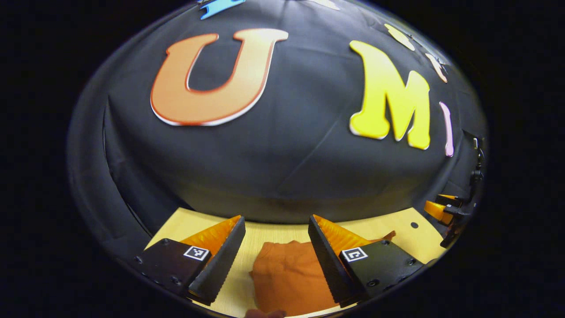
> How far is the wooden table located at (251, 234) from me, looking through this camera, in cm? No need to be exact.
Roughly 36 cm from the viewpoint.
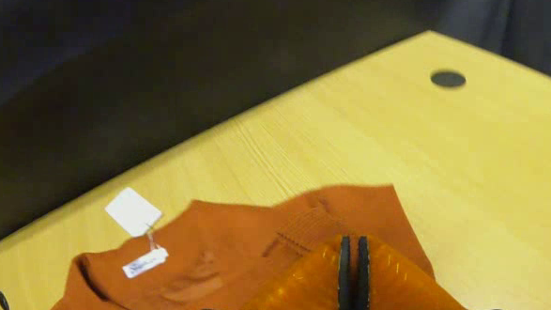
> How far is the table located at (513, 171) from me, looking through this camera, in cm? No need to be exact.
Roughly 22 cm from the viewpoint.
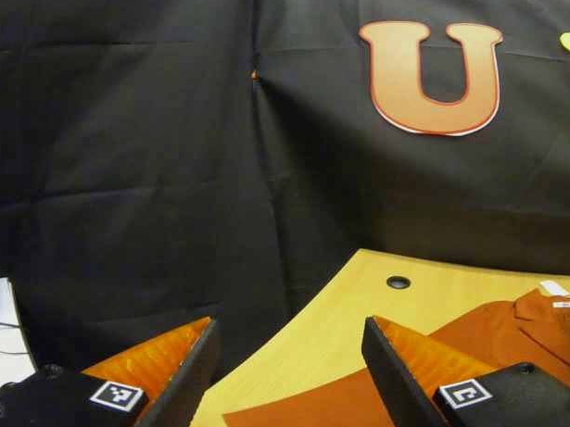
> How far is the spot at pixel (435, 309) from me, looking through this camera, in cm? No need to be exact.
Roughly 46 cm from the viewpoint.
